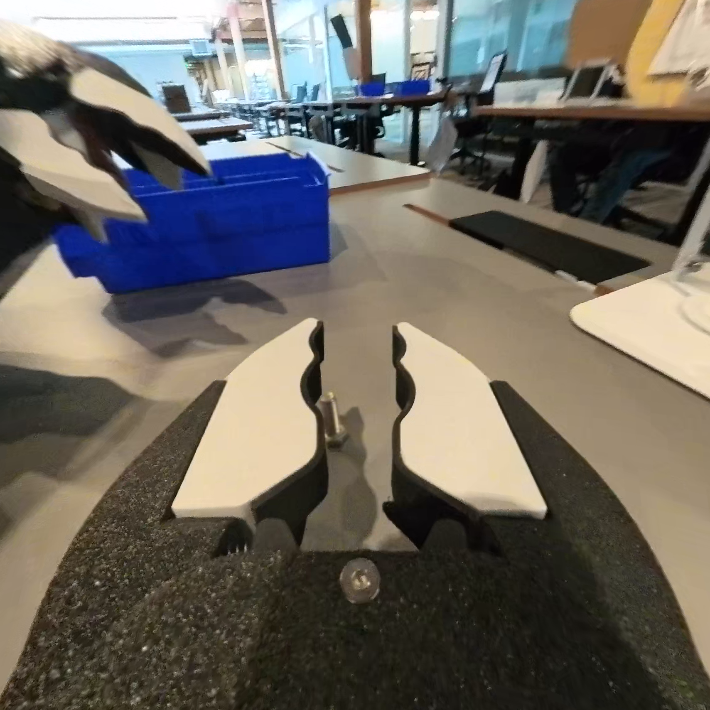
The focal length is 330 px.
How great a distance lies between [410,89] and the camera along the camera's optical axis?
2898 millimetres

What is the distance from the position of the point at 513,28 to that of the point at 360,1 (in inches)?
74.19

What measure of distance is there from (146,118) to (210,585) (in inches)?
9.76

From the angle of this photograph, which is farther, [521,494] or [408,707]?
[521,494]

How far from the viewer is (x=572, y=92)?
1524 millimetres

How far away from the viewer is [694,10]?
238 millimetres

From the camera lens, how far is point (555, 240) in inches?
17.13

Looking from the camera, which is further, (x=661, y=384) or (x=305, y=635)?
(x=661, y=384)

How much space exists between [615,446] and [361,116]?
4390mm

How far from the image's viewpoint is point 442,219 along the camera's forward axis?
537 mm

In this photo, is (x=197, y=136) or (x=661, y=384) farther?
(x=197, y=136)

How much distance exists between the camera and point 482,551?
64 millimetres

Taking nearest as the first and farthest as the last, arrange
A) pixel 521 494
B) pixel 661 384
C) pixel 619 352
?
1. pixel 521 494
2. pixel 661 384
3. pixel 619 352

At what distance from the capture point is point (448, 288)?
0.356m

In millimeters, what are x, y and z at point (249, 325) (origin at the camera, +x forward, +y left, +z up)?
(325, 101, 29)

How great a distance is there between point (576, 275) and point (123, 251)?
489 millimetres

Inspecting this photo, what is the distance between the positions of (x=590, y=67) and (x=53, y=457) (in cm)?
219.8

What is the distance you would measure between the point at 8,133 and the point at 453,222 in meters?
0.486

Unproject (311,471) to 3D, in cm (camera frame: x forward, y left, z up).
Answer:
(7.0, 0.9, -2.4)

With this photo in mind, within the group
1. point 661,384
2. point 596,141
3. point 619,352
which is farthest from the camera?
point 596,141

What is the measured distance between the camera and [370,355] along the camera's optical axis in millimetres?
277

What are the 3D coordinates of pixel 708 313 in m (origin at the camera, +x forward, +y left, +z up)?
(0.273, -0.295, 0.036)

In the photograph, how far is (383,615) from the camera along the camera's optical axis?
1.79 inches
